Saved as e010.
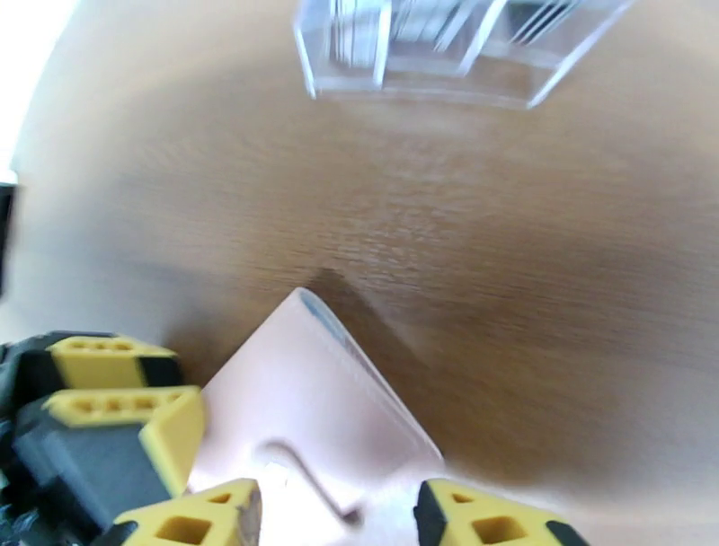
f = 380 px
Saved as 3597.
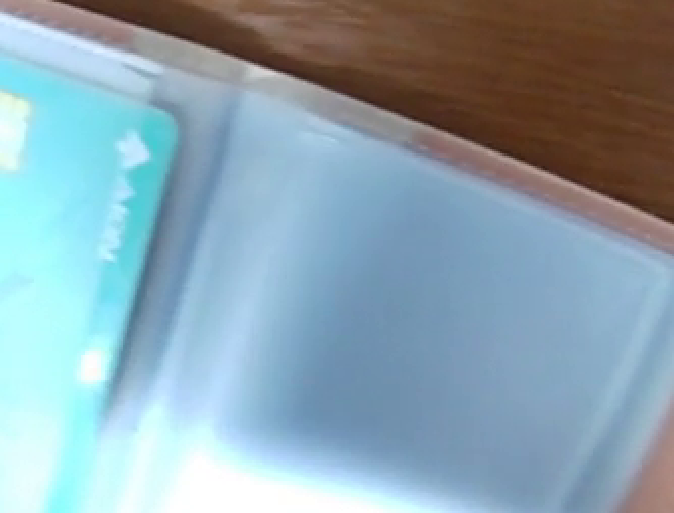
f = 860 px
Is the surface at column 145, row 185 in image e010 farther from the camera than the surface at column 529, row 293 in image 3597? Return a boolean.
true
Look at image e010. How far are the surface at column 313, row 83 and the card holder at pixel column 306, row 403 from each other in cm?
13.2 centimeters
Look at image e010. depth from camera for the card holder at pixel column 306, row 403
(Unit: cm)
13.3 centimeters
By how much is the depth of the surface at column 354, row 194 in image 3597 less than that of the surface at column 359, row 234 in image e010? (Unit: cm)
2.1 centimeters
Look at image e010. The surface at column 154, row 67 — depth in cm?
19.1 centimeters
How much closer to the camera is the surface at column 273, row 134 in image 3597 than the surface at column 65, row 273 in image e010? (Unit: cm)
10.2 centimeters
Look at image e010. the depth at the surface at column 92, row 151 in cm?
21.4 centimeters
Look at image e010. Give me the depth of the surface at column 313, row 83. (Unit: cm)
14.5 centimeters
